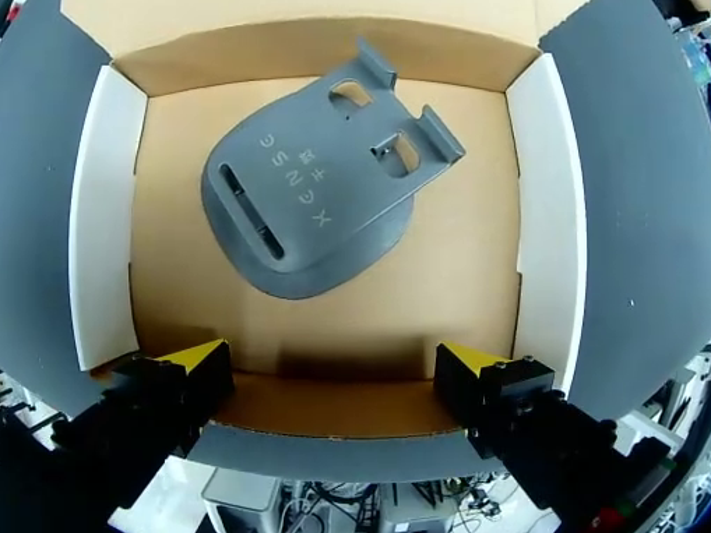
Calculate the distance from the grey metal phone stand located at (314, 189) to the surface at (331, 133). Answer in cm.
2.1 cm

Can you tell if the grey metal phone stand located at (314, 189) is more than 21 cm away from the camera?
nope

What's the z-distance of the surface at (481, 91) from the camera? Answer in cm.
11.3 cm

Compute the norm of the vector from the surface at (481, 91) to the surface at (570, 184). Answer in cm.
6.6 cm

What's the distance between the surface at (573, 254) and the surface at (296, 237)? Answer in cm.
9.6 cm

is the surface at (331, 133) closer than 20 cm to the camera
yep

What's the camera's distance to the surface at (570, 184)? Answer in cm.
8.0 cm

